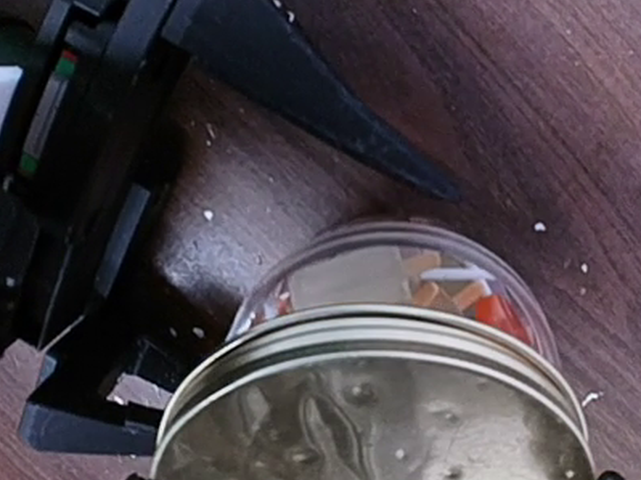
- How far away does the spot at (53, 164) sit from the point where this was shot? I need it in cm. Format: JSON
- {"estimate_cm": 10.8}
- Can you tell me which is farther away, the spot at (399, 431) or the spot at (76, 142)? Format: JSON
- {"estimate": "spot at (76, 142)"}
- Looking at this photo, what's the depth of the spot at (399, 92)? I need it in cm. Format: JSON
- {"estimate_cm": 16.6}
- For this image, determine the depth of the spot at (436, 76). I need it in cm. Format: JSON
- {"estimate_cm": 16.4}
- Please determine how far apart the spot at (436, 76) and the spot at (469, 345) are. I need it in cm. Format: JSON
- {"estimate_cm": 10.9}
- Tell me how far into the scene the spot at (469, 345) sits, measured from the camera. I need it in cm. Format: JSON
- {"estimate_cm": 8.0}
